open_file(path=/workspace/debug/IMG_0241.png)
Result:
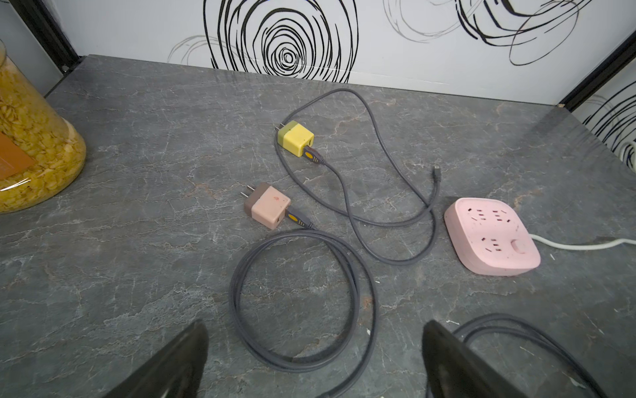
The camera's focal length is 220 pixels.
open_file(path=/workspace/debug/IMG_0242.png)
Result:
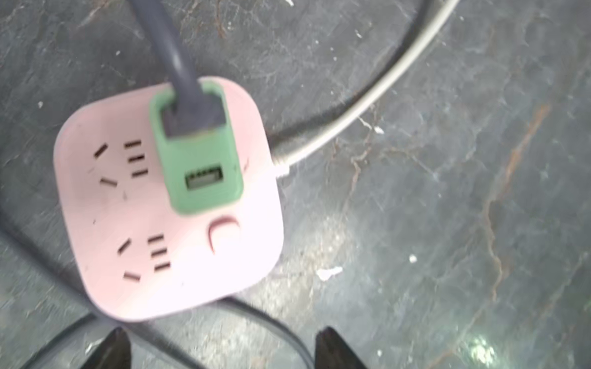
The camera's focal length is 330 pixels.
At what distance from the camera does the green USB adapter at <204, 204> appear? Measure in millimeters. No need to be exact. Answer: It's 108 mm away.
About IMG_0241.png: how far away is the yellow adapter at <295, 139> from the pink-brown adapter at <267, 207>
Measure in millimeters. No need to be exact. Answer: Straight line: 124 mm.
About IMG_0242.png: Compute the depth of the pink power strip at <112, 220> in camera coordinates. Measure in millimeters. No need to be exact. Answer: The camera is 138 mm from the pink power strip at <112, 220>.
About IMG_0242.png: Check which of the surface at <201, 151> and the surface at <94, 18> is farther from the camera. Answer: The surface at <94, 18> is more distant.
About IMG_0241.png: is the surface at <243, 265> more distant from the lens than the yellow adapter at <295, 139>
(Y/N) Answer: N
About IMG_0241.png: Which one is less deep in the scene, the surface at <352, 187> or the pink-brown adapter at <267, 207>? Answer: The pink-brown adapter at <267, 207> is nearer the lens.
